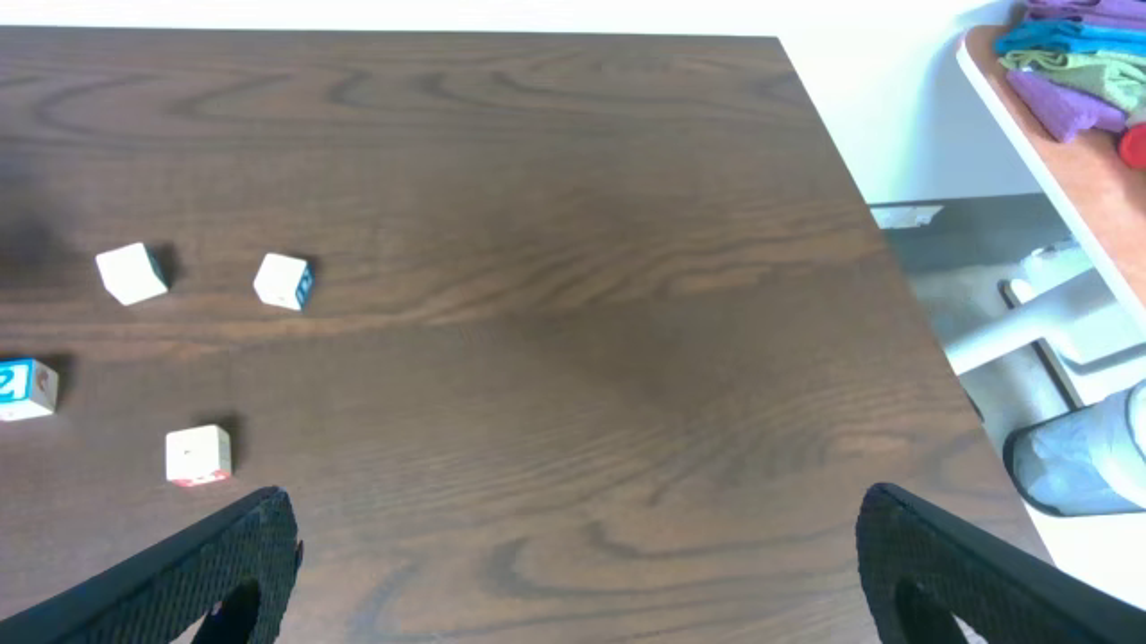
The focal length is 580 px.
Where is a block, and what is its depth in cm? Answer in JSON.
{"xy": [129, 269], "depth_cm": 42.0}
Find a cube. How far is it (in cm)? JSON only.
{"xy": [197, 446], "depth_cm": 37.9}
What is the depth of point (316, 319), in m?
0.46
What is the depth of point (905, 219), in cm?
140.7
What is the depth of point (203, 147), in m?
0.51
